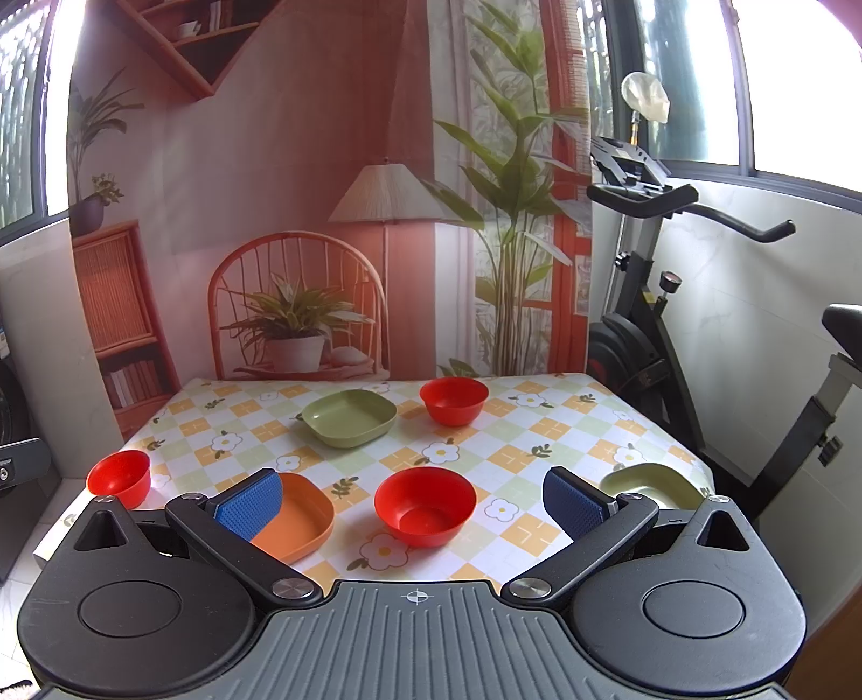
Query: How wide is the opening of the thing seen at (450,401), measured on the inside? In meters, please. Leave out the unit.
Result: 0.107
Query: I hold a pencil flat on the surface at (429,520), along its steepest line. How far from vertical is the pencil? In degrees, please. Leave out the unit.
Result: 84
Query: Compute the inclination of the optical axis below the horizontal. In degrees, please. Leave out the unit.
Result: 22
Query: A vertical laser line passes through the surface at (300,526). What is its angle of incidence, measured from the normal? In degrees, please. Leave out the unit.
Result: 3
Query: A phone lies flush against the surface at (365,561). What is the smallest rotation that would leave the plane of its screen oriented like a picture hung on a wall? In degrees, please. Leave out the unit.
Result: 90
